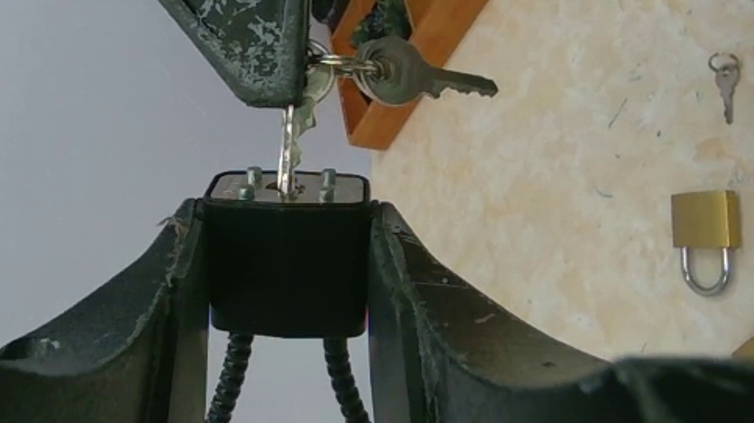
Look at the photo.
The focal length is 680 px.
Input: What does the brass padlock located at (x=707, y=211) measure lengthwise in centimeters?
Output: Around 5.9 cm.
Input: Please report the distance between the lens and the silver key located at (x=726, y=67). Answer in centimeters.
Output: Around 38.1 cm.
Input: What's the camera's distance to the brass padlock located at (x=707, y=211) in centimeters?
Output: Around 36.8 cm.
